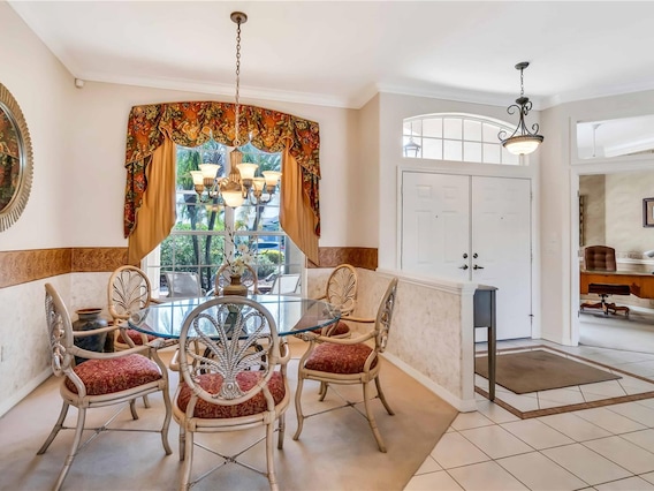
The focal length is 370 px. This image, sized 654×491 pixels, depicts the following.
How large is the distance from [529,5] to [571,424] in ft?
9.69

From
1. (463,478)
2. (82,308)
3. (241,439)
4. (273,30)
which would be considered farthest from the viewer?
(82,308)

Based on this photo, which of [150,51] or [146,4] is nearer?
[146,4]

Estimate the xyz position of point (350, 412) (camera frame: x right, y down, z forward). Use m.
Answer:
(0.17, 1.19, 2.66)

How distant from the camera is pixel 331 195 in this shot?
176 inches

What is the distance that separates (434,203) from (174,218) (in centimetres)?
286

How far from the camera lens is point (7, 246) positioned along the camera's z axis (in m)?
2.70

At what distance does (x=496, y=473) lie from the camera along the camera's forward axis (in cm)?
195

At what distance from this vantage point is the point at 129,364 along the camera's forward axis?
216cm

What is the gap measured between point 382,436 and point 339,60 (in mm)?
3176

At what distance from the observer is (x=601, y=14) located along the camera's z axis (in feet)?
8.97

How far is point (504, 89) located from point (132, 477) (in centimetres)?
472

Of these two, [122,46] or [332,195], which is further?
[332,195]

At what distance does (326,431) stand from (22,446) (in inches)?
70.3

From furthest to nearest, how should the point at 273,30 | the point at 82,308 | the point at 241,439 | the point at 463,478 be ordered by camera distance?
1. the point at 82,308
2. the point at 273,30
3. the point at 241,439
4. the point at 463,478

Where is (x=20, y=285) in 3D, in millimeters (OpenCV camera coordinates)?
(-2276, 295, 2855)

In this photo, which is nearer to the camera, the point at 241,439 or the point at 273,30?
the point at 241,439

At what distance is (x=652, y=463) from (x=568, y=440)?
40 cm

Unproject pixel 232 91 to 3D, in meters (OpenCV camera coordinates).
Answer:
(-1.04, -1.70, 4.15)

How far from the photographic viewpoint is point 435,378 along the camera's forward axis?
2.97 m

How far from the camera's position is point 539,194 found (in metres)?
4.55

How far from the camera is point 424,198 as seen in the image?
4.20 m

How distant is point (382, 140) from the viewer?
4.03m
